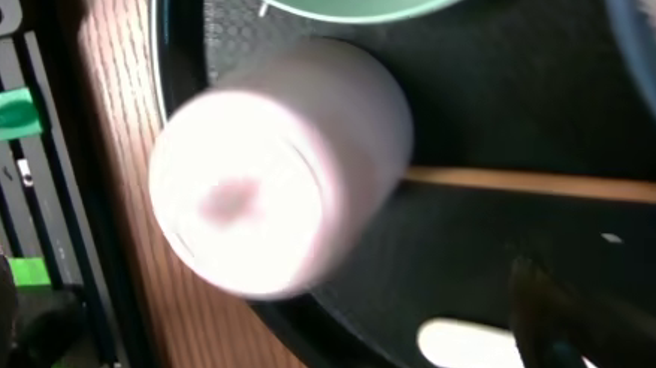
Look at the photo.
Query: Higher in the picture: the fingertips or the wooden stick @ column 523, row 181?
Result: the wooden stick @ column 523, row 181
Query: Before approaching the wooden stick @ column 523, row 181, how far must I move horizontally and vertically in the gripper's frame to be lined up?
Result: 100 mm to the right and 28 mm down
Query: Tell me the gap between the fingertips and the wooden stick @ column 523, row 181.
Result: 136 mm
